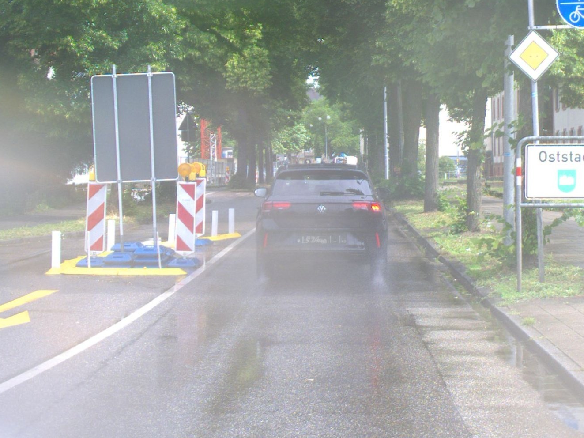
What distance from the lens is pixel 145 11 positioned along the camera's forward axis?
1562 inches

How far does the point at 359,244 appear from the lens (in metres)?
19.1

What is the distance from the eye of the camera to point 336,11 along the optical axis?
191ft

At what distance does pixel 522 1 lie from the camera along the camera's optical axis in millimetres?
17635

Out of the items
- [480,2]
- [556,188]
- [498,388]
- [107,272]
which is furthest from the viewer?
[107,272]

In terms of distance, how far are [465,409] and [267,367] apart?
9666 millimetres

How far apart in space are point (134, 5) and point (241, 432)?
32.0 meters

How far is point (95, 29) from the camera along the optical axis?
3890 cm

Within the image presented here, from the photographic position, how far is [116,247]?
23.1m

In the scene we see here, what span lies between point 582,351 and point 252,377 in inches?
436

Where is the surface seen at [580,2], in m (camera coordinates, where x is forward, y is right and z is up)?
(16.70, 3.20, 2.38)

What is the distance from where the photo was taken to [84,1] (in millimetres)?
37282

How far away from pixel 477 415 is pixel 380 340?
31.9ft

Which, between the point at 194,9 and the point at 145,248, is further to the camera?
the point at 194,9

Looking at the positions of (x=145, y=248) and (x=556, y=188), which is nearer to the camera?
(x=556, y=188)

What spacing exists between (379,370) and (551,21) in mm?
4845

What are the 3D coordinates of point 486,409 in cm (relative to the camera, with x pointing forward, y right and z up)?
(973, 125, -122)

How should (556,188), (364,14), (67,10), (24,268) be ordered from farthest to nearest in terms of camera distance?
1. (364,14)
2. (67,10)
3. (24,268)
4. (556,188)

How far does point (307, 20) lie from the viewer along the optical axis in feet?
186

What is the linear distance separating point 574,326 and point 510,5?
5797mm

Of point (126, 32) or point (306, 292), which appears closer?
point (306, 292)

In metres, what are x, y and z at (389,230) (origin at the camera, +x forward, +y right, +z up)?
(19.27, 1.24, -0.15)

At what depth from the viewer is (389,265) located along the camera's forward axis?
19.2 meters
